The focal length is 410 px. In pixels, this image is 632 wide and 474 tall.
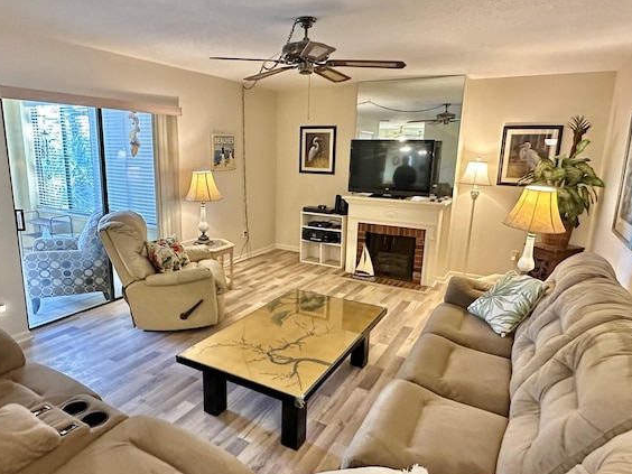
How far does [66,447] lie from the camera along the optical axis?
1.43 metres

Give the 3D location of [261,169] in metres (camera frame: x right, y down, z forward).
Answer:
(-0.80, -0.98, 5.99)

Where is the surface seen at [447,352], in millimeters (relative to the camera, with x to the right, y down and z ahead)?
(739, 650, 2298)

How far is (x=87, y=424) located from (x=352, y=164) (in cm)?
431

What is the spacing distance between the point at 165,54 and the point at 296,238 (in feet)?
10.8

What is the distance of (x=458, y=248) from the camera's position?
17.2ft

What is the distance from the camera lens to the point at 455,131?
477 centimetres

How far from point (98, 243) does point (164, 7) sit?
2.39 metres

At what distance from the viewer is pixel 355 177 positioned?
5.35 metres

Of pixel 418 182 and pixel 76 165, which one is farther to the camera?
pixel 418 182

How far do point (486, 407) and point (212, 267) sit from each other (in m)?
2.65

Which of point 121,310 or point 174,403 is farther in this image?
point 121,310

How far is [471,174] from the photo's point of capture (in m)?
4.66

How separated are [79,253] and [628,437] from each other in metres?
4.18

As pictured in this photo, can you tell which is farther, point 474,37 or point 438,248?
point 438,248

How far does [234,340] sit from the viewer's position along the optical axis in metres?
2.56

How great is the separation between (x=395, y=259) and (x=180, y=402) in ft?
11.2

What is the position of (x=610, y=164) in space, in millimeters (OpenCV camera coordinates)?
(2842, -701, 4038)

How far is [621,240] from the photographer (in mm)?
3017

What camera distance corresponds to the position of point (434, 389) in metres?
1.95

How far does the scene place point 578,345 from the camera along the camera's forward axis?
1686 mm

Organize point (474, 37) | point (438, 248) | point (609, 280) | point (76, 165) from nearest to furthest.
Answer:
point (609, 280), point (474, 37), point (76, 165), point (438, 248)

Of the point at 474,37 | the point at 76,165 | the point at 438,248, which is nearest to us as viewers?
the point at 474,37
